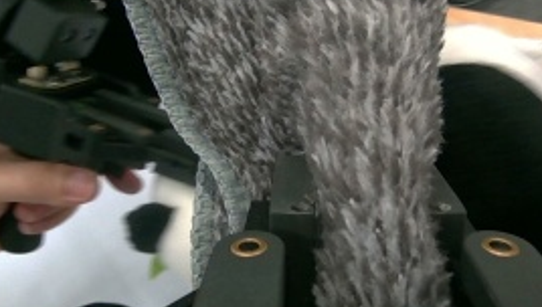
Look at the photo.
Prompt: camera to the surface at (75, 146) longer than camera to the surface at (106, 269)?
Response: Nope.

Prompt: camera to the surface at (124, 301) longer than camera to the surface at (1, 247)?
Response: Yep.

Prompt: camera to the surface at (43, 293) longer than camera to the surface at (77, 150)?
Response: Yep.

